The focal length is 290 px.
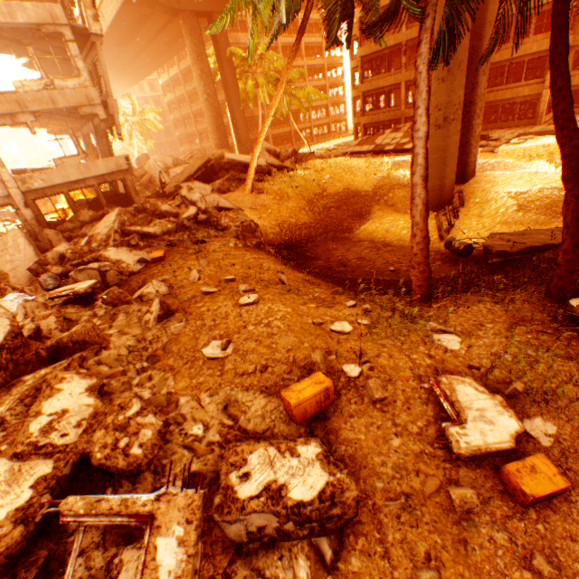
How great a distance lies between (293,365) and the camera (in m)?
5.15

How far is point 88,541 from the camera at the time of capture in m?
3.38

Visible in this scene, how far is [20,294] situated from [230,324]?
7.45 m

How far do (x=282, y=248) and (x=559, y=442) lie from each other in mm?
11654

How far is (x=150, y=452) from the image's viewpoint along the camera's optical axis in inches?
156

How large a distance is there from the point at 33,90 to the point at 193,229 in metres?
9.65

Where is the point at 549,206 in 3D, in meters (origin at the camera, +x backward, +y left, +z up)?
(-13.14, -11.81, 3.76)

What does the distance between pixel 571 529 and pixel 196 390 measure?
501 cm

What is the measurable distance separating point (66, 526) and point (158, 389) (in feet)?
6.61

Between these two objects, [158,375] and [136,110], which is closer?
[158,375]

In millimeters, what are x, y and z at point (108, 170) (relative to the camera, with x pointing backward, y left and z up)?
(-15156, 9496, 6228)

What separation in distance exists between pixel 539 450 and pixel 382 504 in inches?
84.1

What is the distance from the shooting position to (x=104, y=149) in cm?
1902

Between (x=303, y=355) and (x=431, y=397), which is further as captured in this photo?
(x=303, y=355)

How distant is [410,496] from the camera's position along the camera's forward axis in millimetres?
3408

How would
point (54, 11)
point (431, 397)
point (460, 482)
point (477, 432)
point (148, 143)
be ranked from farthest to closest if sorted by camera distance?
point (148, 143) → point (54, 11) → point (431, 397) → point (477, 432) → point (460, 482)

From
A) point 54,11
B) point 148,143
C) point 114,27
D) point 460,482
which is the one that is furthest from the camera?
point 148,143

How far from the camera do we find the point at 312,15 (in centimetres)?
4697

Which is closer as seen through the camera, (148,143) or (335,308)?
(335,308)

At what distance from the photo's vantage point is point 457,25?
644 centimetres

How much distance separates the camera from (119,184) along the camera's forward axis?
84.8 feet

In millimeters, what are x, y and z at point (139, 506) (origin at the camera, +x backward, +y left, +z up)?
(-2852, 1475, -2134)

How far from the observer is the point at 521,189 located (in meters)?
14.9
